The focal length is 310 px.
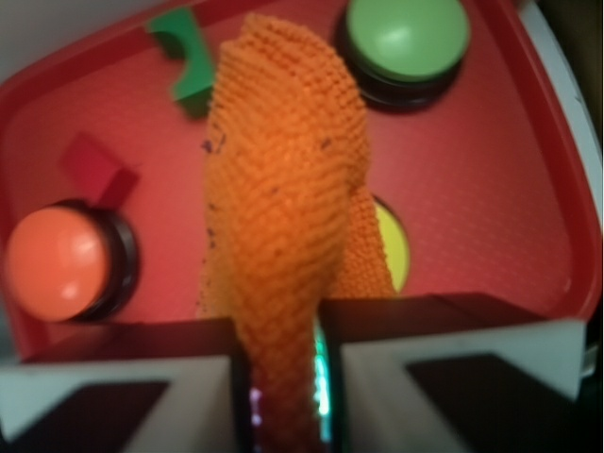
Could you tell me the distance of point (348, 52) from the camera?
0.604 ft

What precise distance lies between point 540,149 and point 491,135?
3.6 cm

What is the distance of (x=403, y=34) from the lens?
0.17 m

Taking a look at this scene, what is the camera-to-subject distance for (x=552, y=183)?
0.647 ft

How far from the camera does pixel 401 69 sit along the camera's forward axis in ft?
0.57

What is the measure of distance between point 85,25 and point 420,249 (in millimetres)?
293

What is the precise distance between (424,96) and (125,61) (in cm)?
20.9

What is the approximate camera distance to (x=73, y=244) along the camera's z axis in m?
0.18

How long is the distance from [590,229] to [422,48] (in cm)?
16.0

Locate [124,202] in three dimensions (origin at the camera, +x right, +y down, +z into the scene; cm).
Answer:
(-11.3, -2.0, 21.3)

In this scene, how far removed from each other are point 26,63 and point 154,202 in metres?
0.16

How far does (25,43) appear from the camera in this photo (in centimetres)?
22.1

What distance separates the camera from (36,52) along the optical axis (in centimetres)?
22.1

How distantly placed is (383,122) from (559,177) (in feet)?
0.41

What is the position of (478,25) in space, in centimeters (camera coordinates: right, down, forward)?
(13.5, -14.5, 20.3)

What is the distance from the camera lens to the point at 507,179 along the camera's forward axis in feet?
0.66

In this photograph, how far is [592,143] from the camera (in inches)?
7.98

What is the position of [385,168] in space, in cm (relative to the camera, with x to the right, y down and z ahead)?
(6.5, -4.1, 20.4)
